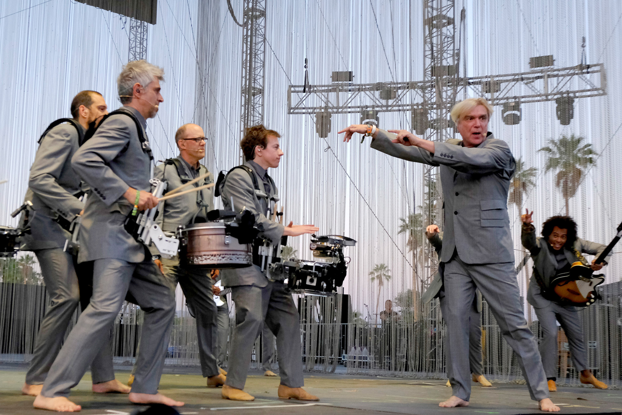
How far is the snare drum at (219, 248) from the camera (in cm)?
267.4
